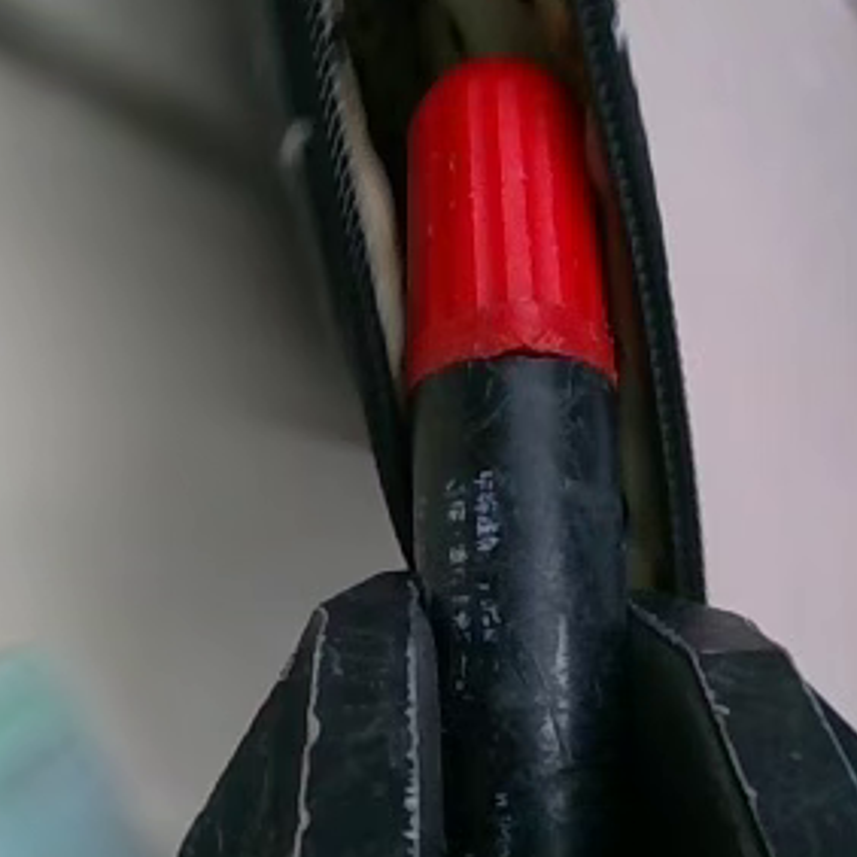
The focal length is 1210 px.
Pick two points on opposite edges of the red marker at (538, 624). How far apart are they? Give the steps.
Physical size ≈ 1.4 cm
Opposite edges: (434, 630), (625, 620)
Size in pixels = √((625 − 434)² + (630 − 620)²) = 191 px
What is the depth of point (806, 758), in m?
0.07
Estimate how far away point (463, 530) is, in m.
0.09
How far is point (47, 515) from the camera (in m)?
0.15
